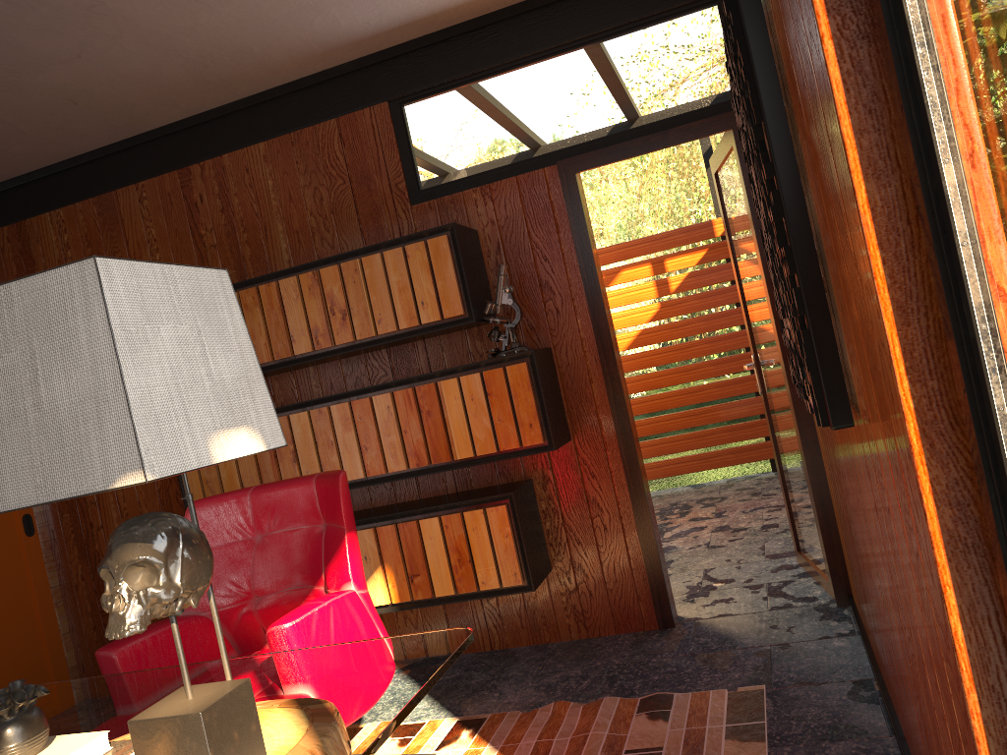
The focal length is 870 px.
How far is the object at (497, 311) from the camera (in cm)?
340.8
